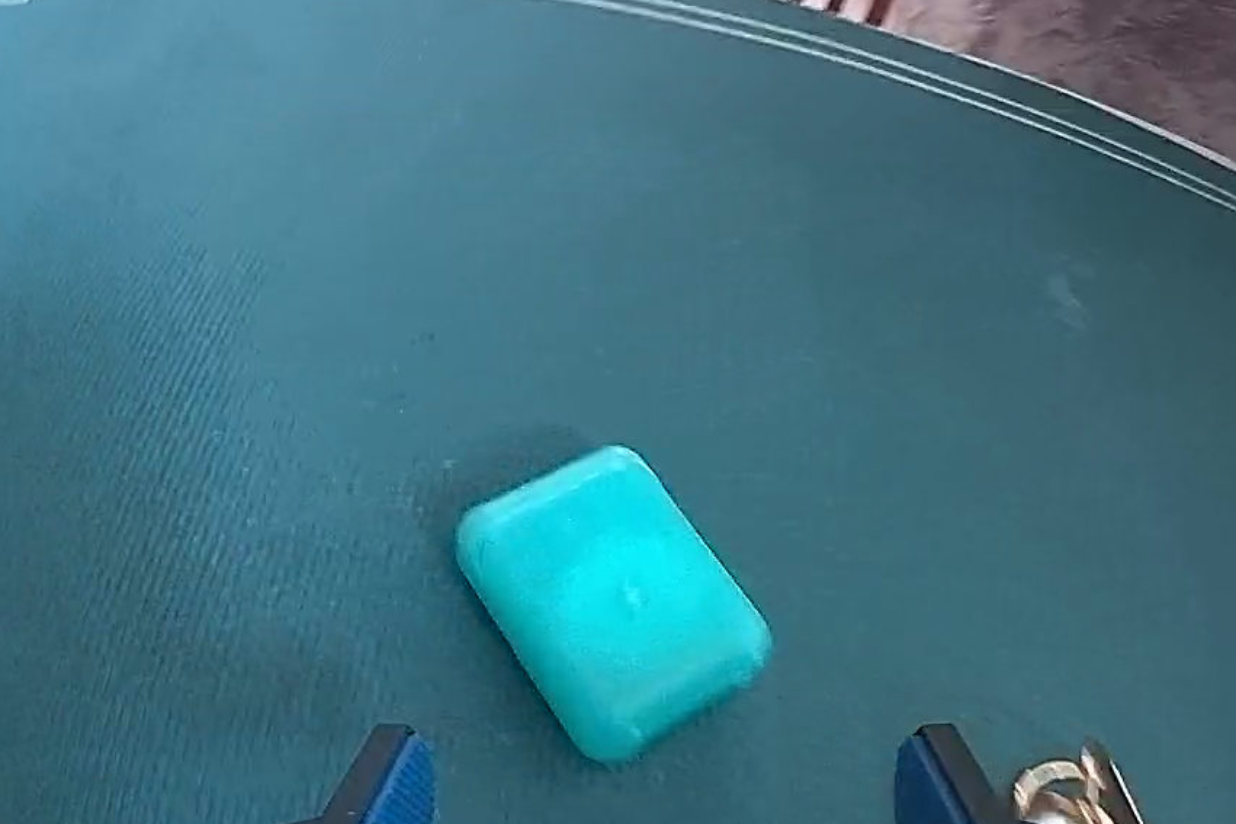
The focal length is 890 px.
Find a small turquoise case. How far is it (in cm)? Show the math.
Pixel: (612, 599)
Edges: (537, 477), (690, 719)
Span in pixels = √((690 - 537)² + (719 - 477)²) = 286 px
True span ≈ 5.0 cm
Distance from the camera = focal length · true span / span in pixels = 890 · 5.0 / 286 = 15.6 cm
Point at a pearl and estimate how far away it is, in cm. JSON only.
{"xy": [1088, 807], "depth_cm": 14.6}
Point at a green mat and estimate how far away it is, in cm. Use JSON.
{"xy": [93, 355], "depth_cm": 16.7}
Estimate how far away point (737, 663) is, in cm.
15.2
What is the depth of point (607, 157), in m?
0.24
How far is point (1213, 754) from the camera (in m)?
0.18
